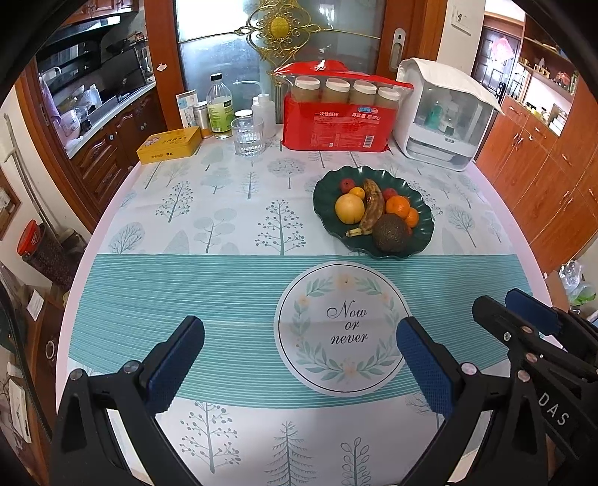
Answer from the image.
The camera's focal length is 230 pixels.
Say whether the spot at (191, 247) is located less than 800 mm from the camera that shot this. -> yes
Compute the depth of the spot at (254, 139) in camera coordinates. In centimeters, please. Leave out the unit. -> 50.7
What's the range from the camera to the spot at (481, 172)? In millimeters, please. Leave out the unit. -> 593
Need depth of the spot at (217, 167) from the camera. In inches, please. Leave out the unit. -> 19.9
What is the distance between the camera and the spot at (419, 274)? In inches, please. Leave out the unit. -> 14.0
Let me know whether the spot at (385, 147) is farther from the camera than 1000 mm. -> no
